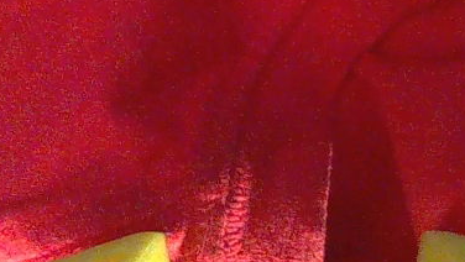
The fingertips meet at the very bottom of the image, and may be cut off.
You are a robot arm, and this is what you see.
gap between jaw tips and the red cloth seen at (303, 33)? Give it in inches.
1.8 in
